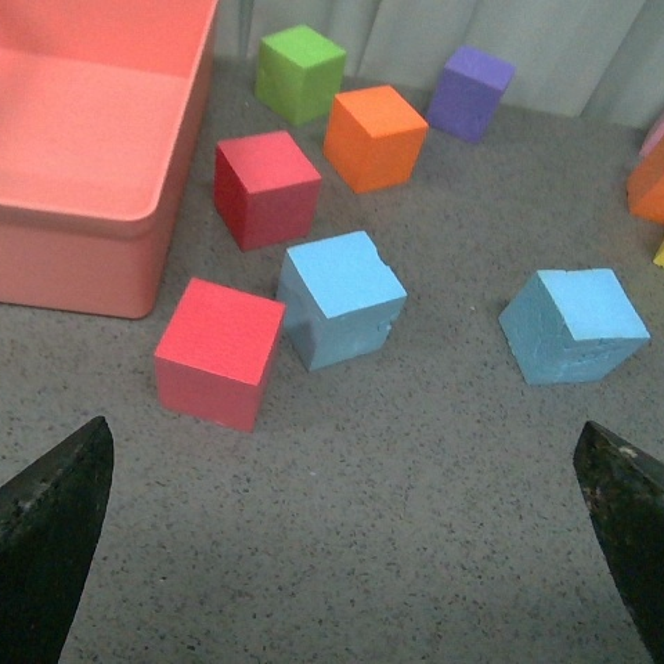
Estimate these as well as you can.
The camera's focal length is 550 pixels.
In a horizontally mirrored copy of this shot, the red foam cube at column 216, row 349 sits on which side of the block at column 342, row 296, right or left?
right
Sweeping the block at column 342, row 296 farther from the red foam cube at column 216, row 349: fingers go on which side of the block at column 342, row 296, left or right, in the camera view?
left
